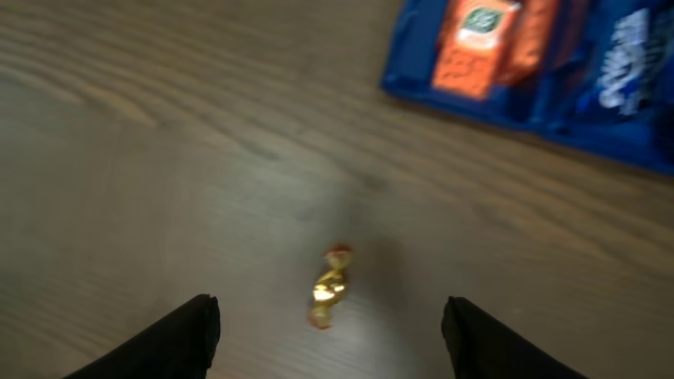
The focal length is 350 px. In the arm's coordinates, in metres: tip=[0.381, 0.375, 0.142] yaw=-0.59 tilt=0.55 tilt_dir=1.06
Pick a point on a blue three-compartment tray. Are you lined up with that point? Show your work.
Blue three-compartment tray: at (532, 106)
Going straight down, the gripper lands at: (347, 247)
Gap right in the picture ≈ 0.109 m
Gap up in the picture ≈ 0.090 m
Picture right, in the arm's axes = (cos(yaw), sin(yaw)) = (cos(-0.59), sin(-0.59)) = (0.831, -0.556)
Picture up, in the arm's axes = (-sin(yaw), cos(yaw)) = (0.556, 0.831)
Move = gap right × picture right + gap up × picture up = 0.109 × (0.831, -0.556) + 0.090 × (0.556, 0.831) = (0.141, 0.014) m
New position = tip + move = (0.381, 0.375) + (0.141, 0.014) = (0.522, 0.389) m
Length of the move = √(0.141² + 0.014²) = 0.142 m
Lined up (within 0.02 m)? 0.142 ≥ 0.02, so no
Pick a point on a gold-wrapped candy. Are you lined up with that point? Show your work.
Gold-wrapped candy: at (331, 285)
Going straight down, the gripper lands at: (347, 247)
Gap right in the picture ≈ -0.010 m
Gap up in the picture ≈ -0.025 m
Picture right, in the arm's axes = (cos(yaw), sin(yaw)) = (cos(-0.59), sin(-0.59)) = (0.831, -0.556)
Picture up, in the arm's axes = (-sin(yaw), cos(yaw)) = (0.556, 0.831)
Move = gap right × picture right + gap up × picture up = -0.010 × (0.831, -0.556) + (-0.025) × (0.556, 0.831) = (-0.022, -0.015) m
New position = tip + move = (0.381, 0.375) + (-0.022, -0.015) = (0.359, 0.360) m
Length of the move = √((-0.022)² + (-0.015)²) = 0.027 m
Lined up (within 0.02 m)? 0.027 ≥ 0.02, so no
